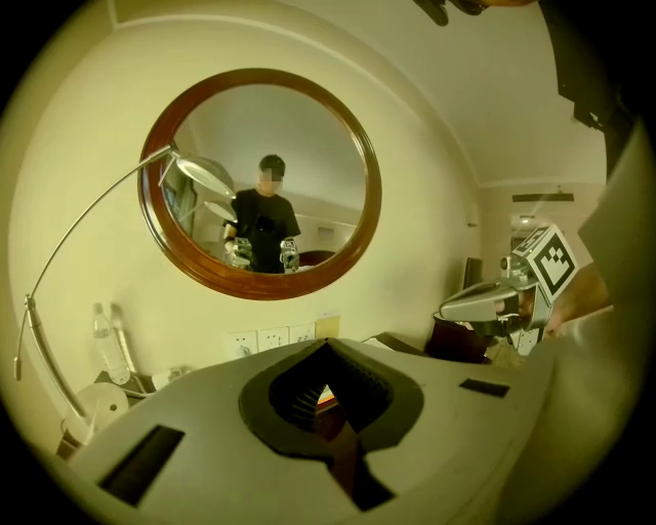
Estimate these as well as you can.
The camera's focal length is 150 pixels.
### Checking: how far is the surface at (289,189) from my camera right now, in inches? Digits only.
16.6

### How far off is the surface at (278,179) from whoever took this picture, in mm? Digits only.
403

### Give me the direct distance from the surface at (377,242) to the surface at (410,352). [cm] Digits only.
47.6

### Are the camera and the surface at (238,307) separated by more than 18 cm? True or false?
true

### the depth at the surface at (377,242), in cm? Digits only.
62.9

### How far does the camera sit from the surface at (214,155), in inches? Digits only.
12.2

